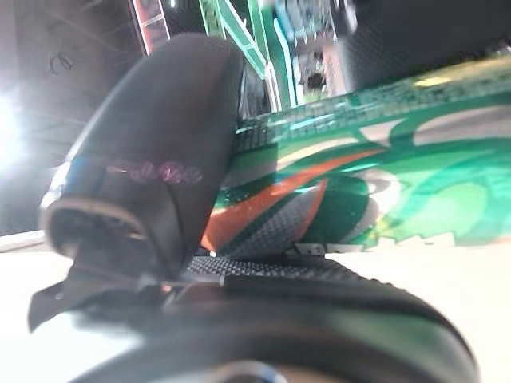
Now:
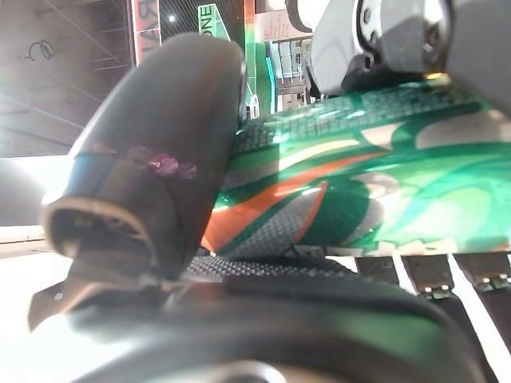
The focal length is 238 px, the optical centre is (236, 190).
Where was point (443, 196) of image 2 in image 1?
moved
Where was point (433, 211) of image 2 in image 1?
moved
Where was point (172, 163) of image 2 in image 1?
moved
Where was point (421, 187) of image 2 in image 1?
moved
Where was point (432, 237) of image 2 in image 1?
moved
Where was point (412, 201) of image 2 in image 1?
moved
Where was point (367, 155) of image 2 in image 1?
moved
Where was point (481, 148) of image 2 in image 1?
moved
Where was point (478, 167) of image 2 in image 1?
moved
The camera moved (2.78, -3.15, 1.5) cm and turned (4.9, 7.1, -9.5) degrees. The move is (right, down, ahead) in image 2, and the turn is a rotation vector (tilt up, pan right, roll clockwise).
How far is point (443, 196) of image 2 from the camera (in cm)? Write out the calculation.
In image 1: it moved, so can't triangulate
Depth ≈ 6.0 cm
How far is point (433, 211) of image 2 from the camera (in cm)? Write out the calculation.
In image 1: it moved, so can't triangulate
Depth ≈ 6.1 cm
